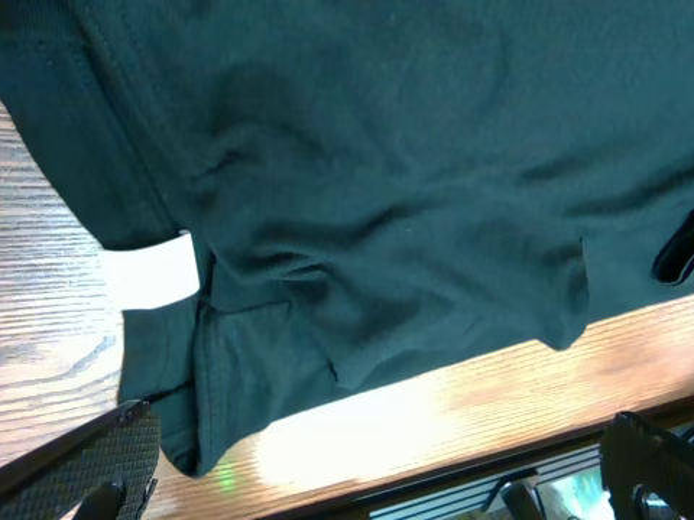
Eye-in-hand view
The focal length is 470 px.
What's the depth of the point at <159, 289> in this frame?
about 19.8 centimeters

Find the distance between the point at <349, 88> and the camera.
about 17.4 centimeters

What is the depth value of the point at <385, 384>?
about 28.9 centimeters

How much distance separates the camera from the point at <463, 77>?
about 18.4 centimeters

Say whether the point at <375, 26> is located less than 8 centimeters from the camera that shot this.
no

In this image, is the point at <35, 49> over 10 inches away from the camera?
no

